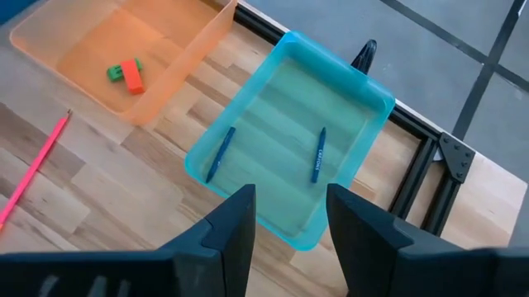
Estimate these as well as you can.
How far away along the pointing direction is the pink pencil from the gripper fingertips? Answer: 0.221 metres
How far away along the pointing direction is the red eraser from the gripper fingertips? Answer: 0.314 metres
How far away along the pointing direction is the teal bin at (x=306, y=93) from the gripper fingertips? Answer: 0.346 metres
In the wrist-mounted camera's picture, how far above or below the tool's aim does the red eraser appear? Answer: Up by 0.031 metres
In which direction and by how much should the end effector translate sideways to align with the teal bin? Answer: Right by 0.048 metres
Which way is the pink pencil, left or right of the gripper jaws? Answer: Left
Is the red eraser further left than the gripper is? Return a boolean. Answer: True
